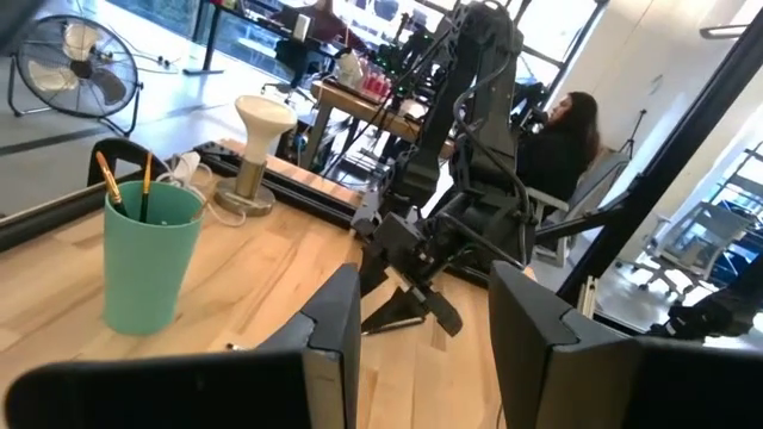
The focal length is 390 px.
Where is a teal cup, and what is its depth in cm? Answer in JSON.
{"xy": [147, 248], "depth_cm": 31.8}
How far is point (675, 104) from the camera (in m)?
3.899
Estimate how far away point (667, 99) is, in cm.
391.3
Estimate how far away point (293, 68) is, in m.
3.978
